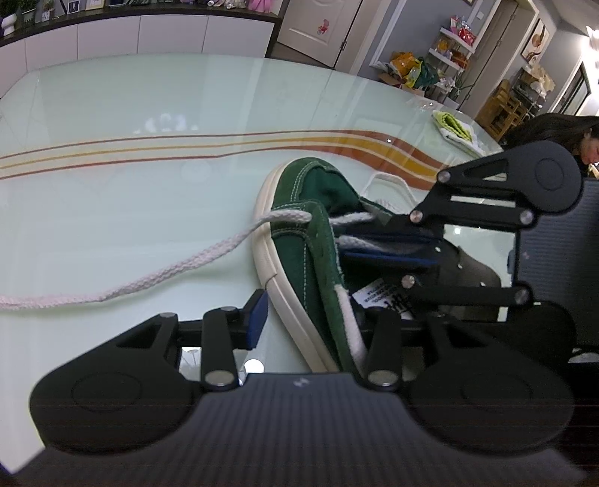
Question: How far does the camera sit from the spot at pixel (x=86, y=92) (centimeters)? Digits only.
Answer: 29

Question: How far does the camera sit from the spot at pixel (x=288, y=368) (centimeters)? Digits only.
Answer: 17

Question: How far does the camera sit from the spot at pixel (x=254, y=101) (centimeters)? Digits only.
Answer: 39

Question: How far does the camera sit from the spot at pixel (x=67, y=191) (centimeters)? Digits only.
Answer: 19

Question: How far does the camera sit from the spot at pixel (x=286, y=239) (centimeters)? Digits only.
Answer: 19

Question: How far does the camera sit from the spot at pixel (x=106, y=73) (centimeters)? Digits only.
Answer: 34

